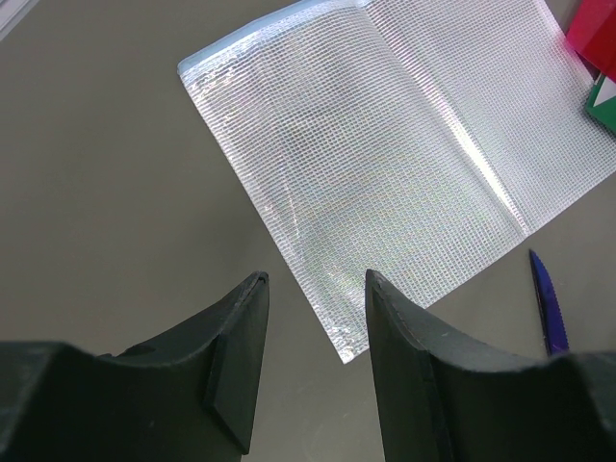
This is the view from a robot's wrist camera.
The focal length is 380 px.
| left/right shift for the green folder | right: 233 millimetres |
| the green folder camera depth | 311 millimetres |
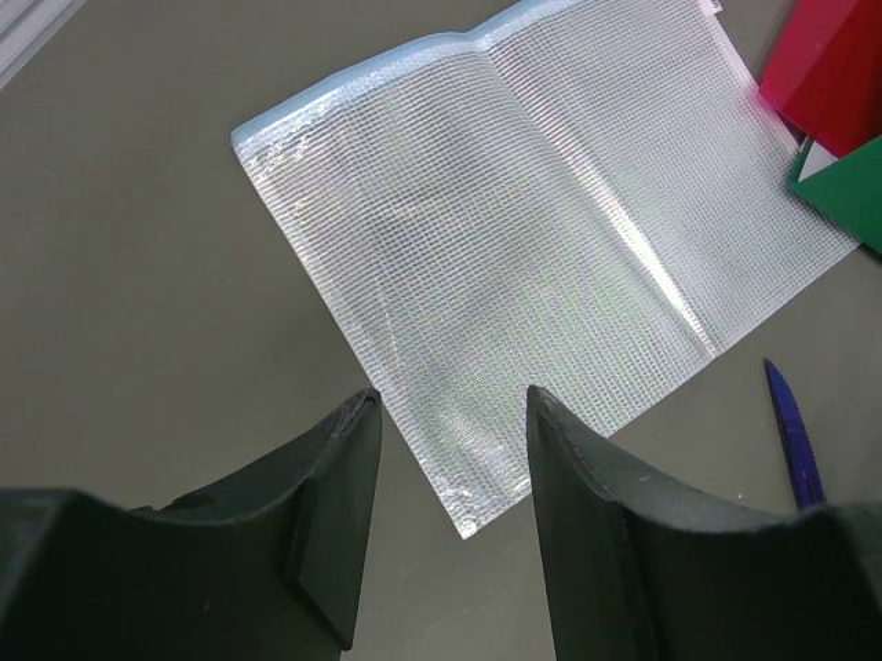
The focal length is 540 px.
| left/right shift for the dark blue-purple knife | right: 207 millimetres |
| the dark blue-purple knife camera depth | 321 millimetres |
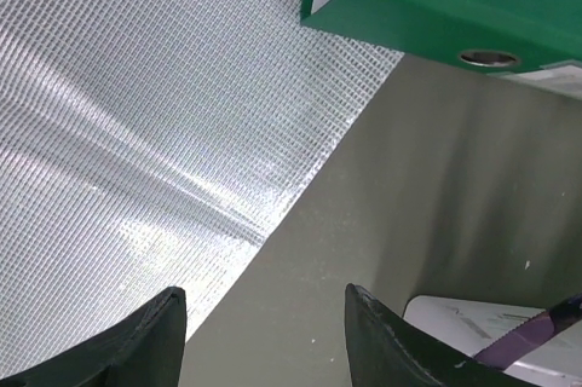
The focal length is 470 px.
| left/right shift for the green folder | right: 114 millimetres |
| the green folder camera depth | 189 millimetres |
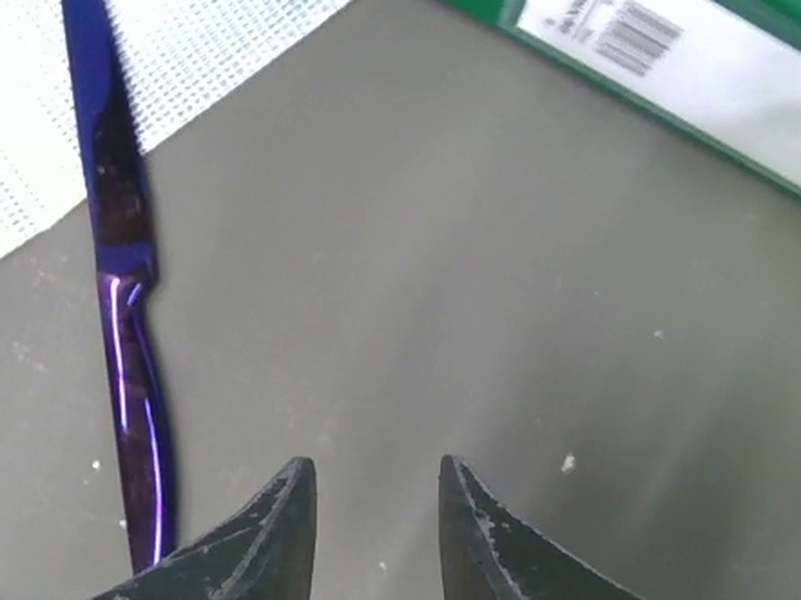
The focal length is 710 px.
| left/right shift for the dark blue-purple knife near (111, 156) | left: 88 millimetres |
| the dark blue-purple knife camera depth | 230 millimetres |
